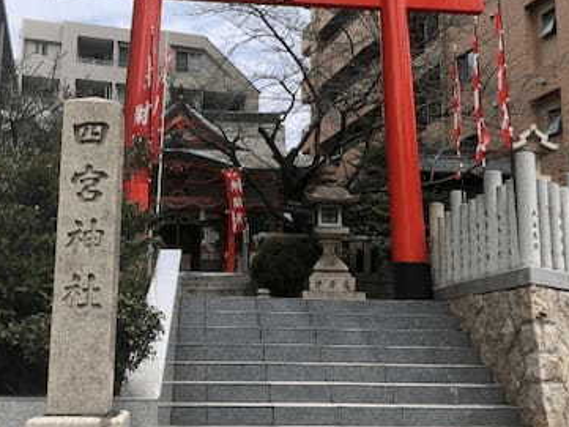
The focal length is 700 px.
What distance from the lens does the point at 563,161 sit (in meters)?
18.1

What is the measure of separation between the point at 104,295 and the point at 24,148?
110 inches

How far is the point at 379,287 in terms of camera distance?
47.5ft

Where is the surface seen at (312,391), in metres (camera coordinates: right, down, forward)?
(0.30, 1.92, 7.59)

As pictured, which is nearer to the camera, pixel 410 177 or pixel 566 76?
pixel 410 177

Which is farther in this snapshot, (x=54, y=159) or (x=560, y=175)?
(x=560, y=175)

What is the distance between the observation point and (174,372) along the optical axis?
767 cm

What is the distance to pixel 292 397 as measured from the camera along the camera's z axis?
24.5 feet

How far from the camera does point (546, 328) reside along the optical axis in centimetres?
721

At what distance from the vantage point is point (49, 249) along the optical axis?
5.51 meters

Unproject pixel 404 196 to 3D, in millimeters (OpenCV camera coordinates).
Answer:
(1911, -277, 11361)

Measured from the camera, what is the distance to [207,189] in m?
21.0

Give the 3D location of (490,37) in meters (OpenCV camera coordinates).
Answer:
(5.66, -4.85, 19.63)

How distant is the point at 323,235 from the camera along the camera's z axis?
11.8m

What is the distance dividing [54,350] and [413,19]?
1641cm

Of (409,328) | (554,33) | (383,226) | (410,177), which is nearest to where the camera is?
(409,328)

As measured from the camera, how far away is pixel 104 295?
4127mm

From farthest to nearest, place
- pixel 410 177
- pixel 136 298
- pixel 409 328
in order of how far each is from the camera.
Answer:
pixel 410 177 → pixel 409 328 → pixel 136 298

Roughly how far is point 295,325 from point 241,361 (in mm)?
1213

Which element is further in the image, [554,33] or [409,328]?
[554,33]

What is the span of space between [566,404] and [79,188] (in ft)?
17.2

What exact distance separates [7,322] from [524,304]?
5.04m

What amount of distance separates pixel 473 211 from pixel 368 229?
7.30 m
